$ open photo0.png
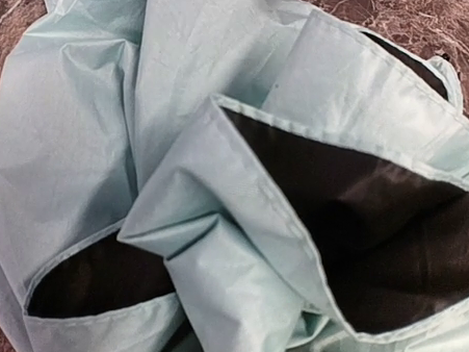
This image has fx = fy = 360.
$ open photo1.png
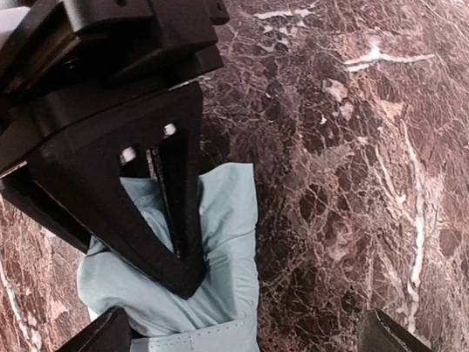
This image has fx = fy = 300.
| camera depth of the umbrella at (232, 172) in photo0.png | 6 centimeters |
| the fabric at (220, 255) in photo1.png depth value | 11 centimeters |
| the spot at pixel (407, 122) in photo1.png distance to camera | 16 centimeters |
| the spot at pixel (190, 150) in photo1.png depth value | 11 centimeters |
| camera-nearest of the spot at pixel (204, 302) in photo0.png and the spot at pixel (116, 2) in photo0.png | the spot at pixel (204, 302) in photo0.png |
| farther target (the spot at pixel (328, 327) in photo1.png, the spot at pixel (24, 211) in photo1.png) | the spot at pixel (328, 327) in photo1.png |
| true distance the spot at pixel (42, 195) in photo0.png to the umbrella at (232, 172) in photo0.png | 7 centimeters |
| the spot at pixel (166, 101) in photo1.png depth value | 9 centimeters |
